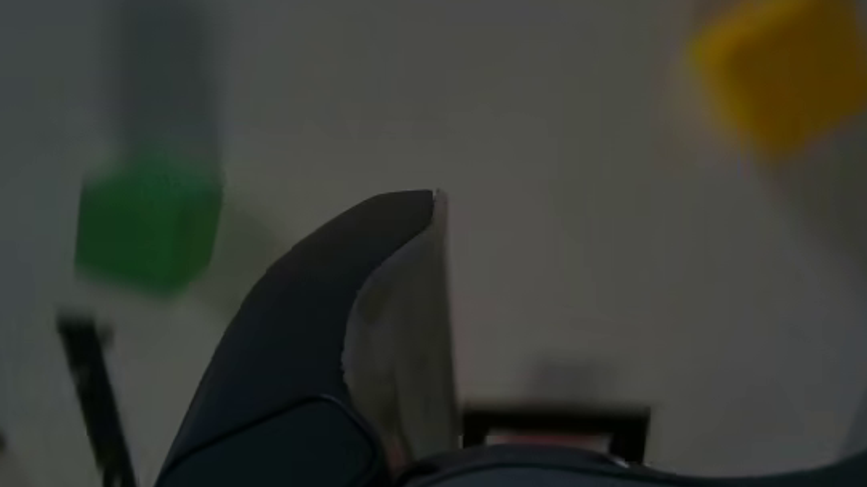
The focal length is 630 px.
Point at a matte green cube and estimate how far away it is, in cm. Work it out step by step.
Position in the image: (148, 215)
Endpoints: (81, 209), (214, 239)
Size in pixels = √((214 − 81)² + (239 − 209)²) = 136 px
Real size ≈ 5.3 cm
Distance from the camera = focal length × real size ÷ size in pixels = 630 × 5.3 ÷ 136 = 24.6 cm
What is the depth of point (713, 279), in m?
0.272
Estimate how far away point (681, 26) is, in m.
0.234
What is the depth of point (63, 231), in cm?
28.4
